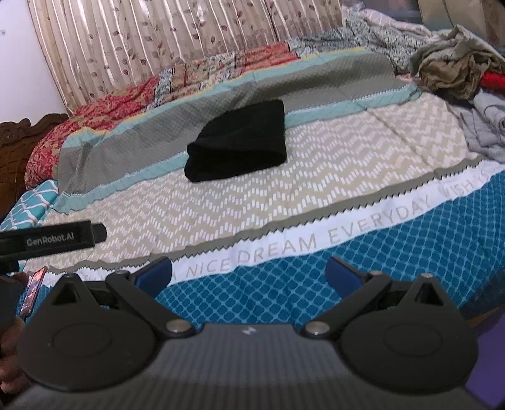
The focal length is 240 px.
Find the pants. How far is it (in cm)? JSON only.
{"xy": [238, 142], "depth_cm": 44.1}
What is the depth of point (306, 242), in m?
0.272
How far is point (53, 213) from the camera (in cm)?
67.2
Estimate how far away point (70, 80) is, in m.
1.118
